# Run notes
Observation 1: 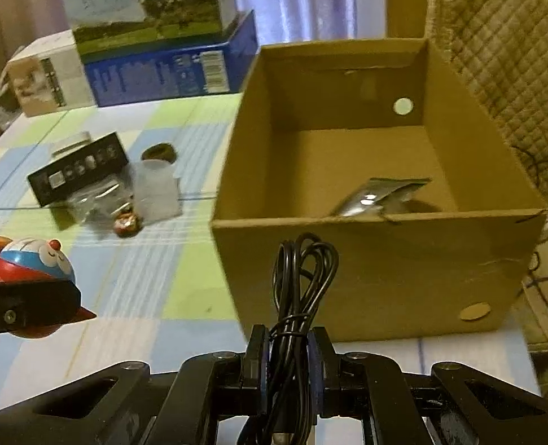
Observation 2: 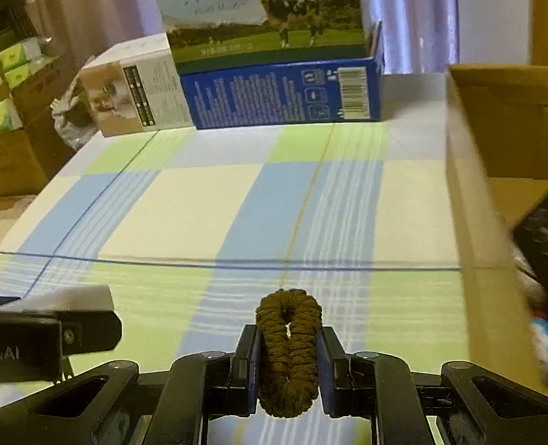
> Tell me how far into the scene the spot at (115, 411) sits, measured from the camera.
roughly 0.072 meters
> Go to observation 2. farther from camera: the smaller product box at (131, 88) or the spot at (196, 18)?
the smaller product box at (131, 88)
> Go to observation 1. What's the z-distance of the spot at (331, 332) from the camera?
roughly 0.316 meters
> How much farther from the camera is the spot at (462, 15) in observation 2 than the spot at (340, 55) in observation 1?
0.670 meters
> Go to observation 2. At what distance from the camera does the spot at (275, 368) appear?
roughly 0.129 meters
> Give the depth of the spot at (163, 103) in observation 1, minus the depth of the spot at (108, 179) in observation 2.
0.127 meters
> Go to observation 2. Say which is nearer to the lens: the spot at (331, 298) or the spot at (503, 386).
the spot at (503, 386)
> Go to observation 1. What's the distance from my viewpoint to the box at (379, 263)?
roughly 0.260 meters
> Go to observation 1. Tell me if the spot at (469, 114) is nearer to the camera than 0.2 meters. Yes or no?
no
